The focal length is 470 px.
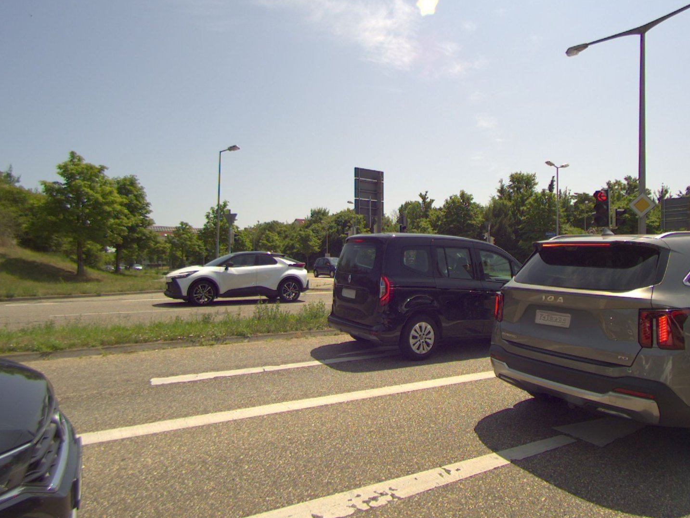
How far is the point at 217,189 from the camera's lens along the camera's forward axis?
26.4 meters

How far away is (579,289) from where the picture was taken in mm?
3610

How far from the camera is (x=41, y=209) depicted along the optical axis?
90.4 ft

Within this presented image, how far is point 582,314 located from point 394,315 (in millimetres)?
3458

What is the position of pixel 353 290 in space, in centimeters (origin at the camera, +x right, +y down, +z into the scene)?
(13, 44, 697)

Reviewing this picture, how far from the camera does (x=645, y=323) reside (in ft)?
10.5

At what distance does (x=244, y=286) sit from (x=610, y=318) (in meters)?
12.1

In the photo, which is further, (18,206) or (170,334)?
(18,206)

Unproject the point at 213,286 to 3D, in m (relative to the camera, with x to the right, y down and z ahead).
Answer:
(-3.80, 0.77, 13.97)

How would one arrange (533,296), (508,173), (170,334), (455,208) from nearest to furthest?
(533,296)
(170,334)
(455,208)
(508,173)

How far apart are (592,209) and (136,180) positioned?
35.6 m

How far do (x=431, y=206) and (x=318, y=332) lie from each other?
68.6 m

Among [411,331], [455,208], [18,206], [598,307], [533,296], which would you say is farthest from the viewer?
[455,208]

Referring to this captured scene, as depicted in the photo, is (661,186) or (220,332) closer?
(220,332)

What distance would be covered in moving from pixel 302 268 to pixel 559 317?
11897 millimetres

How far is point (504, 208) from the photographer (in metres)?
59.9

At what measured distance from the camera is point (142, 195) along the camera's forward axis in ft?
131

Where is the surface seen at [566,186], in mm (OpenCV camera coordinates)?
(29560, -9258, 61718)

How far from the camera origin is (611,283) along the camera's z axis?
3440 millimetres

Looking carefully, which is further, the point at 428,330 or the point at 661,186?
the point at 661,186

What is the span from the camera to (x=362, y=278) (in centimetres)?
676

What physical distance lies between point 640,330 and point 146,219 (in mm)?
40042

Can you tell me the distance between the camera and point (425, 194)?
2776 inches
